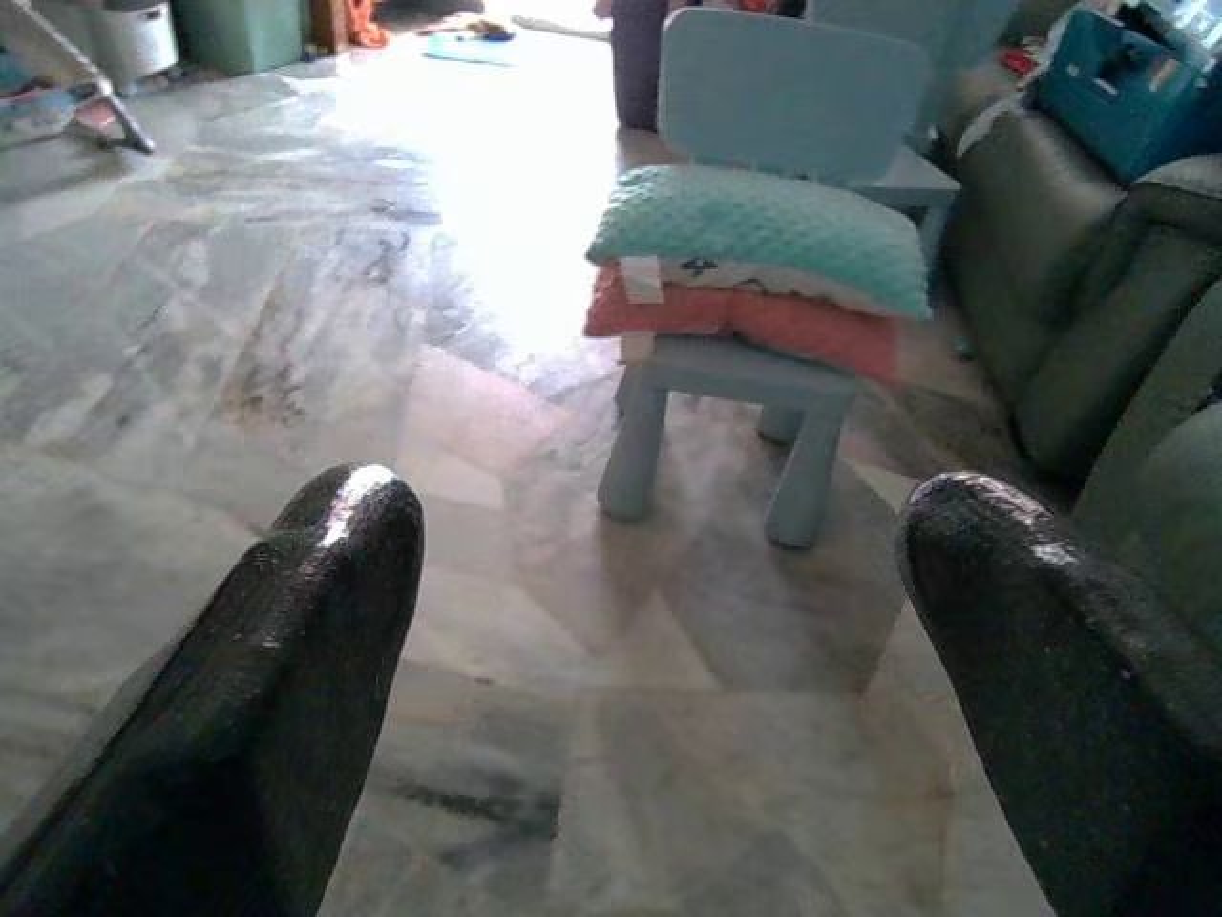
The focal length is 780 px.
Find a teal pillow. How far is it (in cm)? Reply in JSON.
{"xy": [669, 211], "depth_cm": 103.5}
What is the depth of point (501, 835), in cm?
87.8
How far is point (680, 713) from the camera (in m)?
1.012
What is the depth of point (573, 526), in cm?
124.1
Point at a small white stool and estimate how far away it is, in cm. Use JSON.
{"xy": [804, 396], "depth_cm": 108.6}
